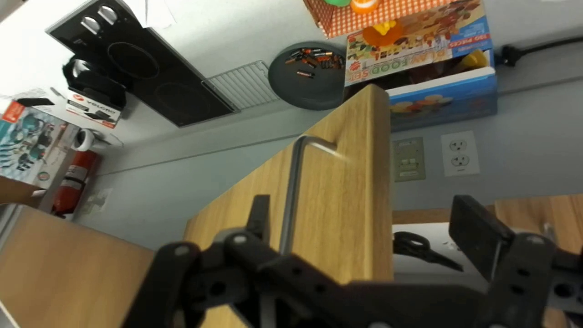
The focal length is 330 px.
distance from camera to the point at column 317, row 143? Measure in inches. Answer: Around 9.4 inches.
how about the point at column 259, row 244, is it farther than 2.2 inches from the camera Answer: Yep.
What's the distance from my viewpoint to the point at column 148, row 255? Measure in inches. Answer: Around 22.1 inches.
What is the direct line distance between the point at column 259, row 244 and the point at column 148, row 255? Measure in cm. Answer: Around 51.8 centimetres.
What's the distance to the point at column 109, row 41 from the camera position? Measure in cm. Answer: Around 97.7 centimetres.
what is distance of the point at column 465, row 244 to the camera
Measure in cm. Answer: Around 14.5 centimetres.
